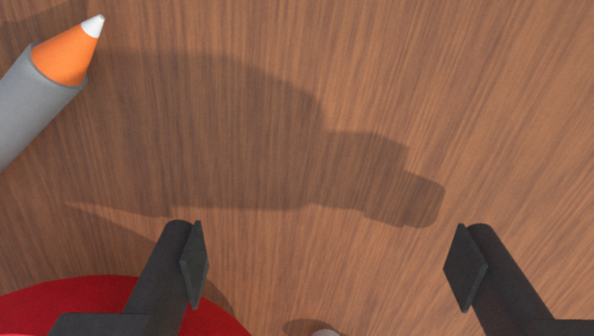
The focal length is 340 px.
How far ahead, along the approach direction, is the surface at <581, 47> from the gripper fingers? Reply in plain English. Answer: Something like 0.014 m.
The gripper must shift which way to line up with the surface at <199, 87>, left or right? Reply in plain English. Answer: Left.
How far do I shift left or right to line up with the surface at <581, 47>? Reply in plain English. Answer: I'd say 0.069 m to the right.
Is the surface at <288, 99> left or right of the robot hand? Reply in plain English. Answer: That's left.
